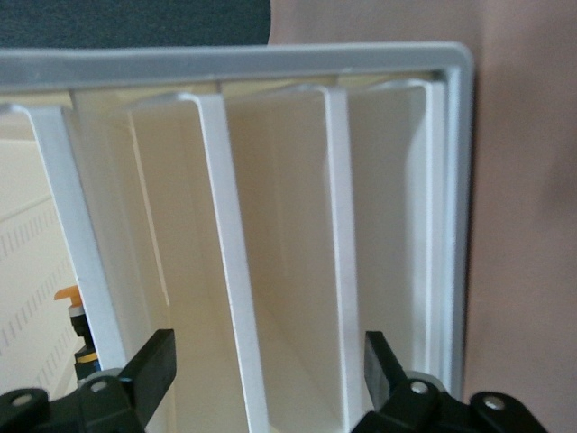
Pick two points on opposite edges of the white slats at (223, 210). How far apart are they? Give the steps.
True size ≈ 16.8 cm
Edge pixels: (198, 95), (266, 403)
Apparent size = √((266 - 198)² + (403 - 95)²) = 315 px
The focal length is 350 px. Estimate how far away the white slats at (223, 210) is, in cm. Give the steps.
Distance from the camera = focal length × true size / apparent size = 350 × 16.8 / 315 = 18.7 cm
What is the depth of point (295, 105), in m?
0.256
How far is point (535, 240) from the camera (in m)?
0.189
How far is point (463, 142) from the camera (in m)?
0.213
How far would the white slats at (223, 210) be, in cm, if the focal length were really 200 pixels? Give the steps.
Distance from the camera = focal length × true size / apparent size = 200 × 16.8 / 315 = 10.7 cm
